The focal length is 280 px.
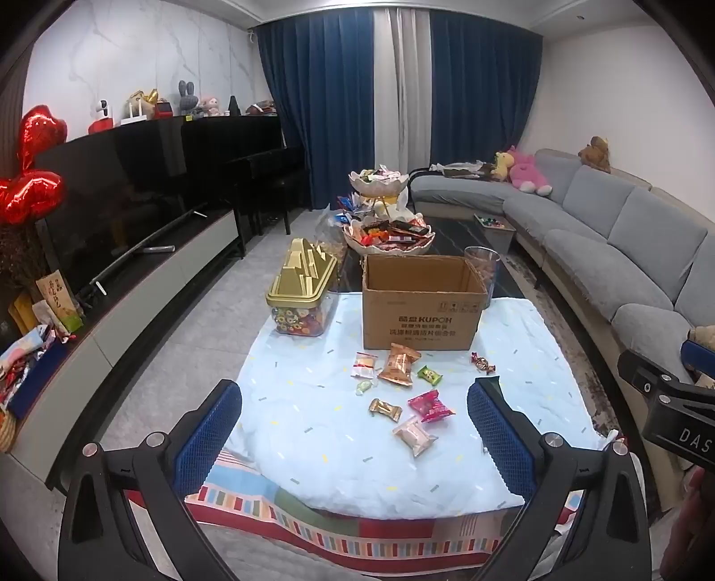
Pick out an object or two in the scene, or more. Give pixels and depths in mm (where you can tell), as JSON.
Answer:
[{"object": "dark TV", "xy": [111, 206]}, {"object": "open cardboard box", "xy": [422, 313], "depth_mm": 503}, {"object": "gold lid", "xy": [303, 291], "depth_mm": 563}]

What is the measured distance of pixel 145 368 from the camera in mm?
1041

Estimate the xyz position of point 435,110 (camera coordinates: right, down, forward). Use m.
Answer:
(0.820, -1.949, 2.180)

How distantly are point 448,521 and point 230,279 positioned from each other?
5.775 ft

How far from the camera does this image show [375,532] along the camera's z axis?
13.09 inches

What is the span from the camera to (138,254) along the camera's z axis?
3.878 ft

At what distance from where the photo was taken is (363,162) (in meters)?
2.515

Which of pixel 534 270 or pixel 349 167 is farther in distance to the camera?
pixel 349 167

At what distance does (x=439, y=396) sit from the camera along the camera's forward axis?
46.7 cm

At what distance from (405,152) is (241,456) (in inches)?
110.36

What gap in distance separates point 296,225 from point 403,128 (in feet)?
4.763

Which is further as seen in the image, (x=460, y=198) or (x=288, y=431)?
(x=460, y=198)

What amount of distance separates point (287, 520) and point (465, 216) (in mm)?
2218

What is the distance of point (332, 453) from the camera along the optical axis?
1.267 ft

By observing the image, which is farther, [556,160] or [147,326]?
[556,160]

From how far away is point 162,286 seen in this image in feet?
3.705

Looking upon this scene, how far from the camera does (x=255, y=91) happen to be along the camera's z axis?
224.3cm

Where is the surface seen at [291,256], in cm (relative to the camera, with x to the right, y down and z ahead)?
(-13.7, -10.2, 58.2)
